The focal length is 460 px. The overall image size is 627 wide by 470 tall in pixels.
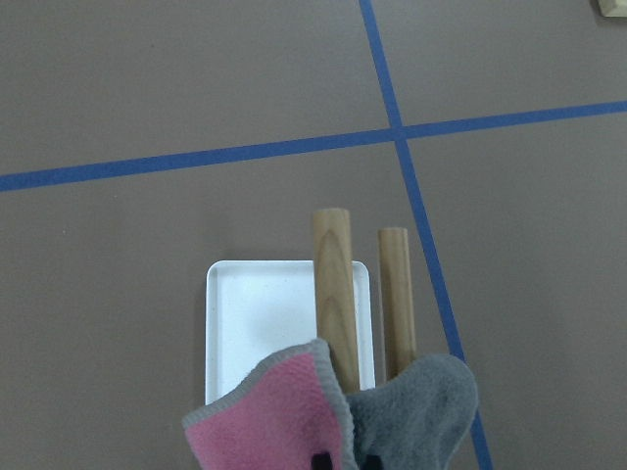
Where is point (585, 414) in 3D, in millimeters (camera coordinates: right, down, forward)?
(200, 131, 334)

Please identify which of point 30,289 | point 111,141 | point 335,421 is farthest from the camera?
point 111,141

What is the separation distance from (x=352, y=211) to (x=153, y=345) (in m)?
0.153

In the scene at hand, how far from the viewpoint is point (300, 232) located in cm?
30.3

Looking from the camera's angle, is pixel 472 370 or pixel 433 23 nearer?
pixel 472 370

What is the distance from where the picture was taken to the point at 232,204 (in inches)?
11.59

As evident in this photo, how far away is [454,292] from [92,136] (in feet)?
0.853

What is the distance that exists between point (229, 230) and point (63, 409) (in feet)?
0.448

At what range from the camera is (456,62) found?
1.188 ft

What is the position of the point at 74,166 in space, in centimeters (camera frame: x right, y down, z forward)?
(-14.4, -4.3, 27.4)

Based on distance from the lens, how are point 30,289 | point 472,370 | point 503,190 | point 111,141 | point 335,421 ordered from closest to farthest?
point 335,421
point 30,289
point 111,141
point 472,370
point 503,190

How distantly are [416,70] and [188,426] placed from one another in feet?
0.982

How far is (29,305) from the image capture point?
0.254m

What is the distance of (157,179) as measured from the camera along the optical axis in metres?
0.285

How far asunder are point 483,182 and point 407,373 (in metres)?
0.230

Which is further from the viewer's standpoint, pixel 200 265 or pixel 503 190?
pixel 503 190

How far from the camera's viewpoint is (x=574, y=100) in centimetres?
38.8

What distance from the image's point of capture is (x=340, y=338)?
0.149 metres

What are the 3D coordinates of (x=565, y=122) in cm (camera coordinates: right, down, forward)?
(21.1, -9.6, 38.1)

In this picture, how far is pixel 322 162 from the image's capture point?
1.037 feet

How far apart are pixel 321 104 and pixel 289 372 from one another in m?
0.228

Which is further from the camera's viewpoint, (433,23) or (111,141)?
(433,23)

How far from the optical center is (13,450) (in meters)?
0.240
